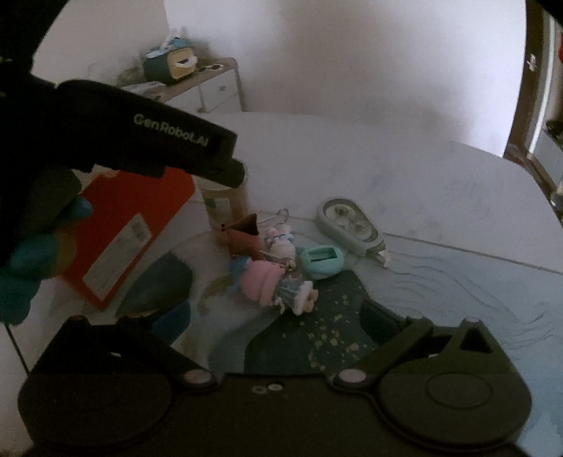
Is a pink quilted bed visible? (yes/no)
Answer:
No.
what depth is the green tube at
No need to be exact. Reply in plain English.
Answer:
I can't answer that: there isn't a green tube in the photo.
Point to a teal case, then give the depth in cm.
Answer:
(321, 261), 21 cm
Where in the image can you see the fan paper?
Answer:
I don't see any fan paper in this image.
